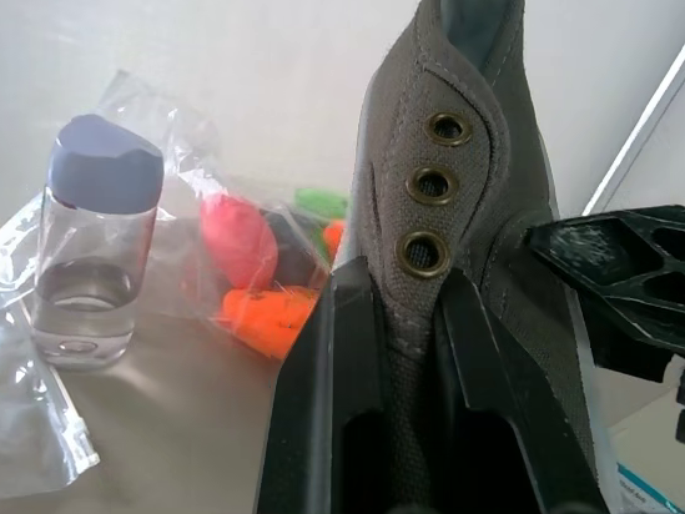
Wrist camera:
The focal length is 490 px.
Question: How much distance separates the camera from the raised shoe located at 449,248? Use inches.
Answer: Roughly 3.1 in from the viewpoint.

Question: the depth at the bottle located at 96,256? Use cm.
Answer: It's about 24.4 cm away.

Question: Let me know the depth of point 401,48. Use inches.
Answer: 3.9 in from the camera.

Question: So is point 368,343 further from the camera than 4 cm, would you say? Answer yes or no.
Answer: Yes.

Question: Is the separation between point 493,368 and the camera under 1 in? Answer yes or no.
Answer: No.

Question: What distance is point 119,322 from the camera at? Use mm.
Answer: Approximately 279 mm.

